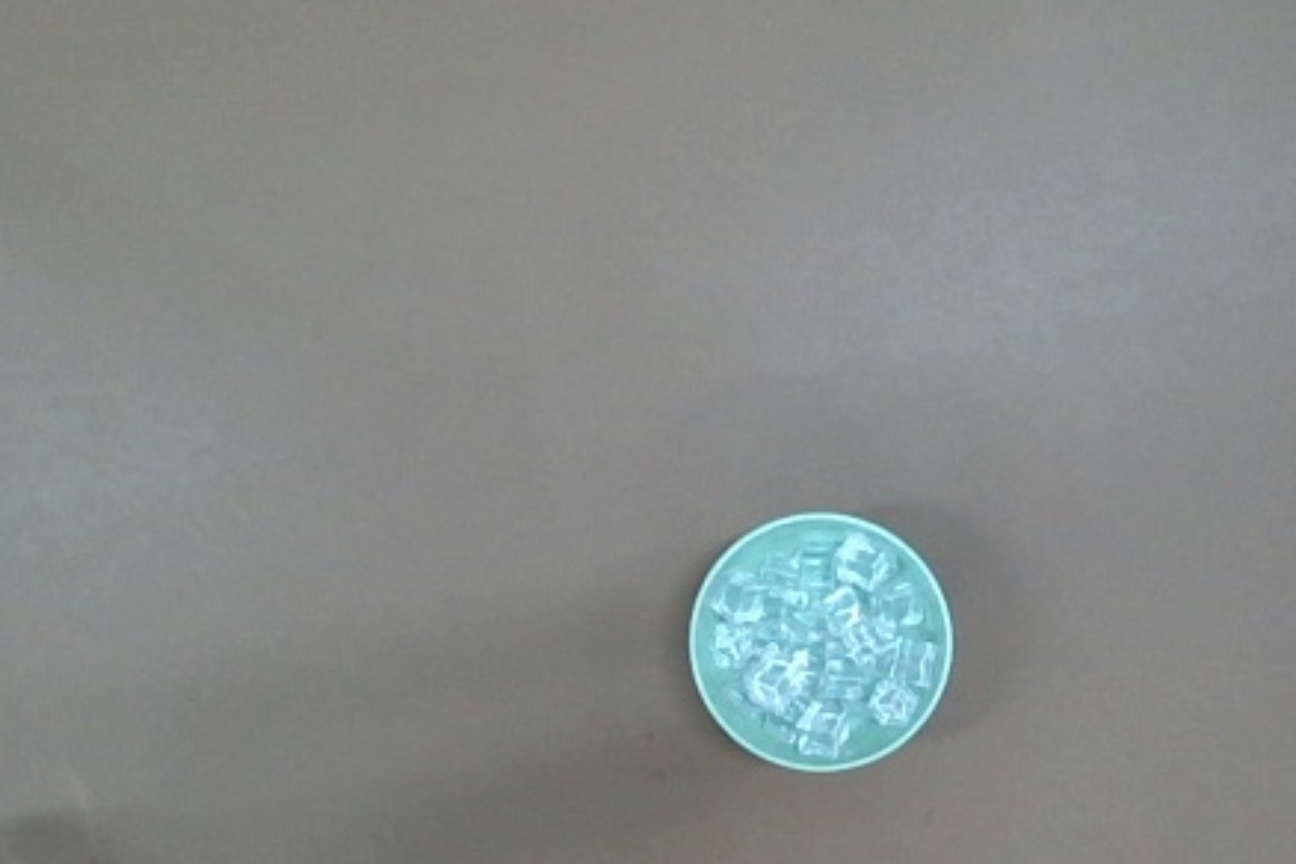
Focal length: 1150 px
The breadth of the round pale-green bowl is about 136 millimeters.
